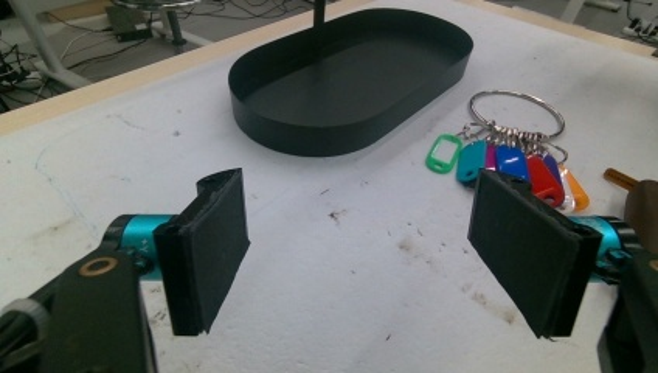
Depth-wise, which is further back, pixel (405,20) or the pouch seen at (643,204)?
Pixel (405,20) is farther.
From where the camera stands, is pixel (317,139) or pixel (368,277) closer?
Going with pixel (368,277).
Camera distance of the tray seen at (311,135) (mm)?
254 mm or so.
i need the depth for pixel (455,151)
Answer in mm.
Its depth is about 281 mm.
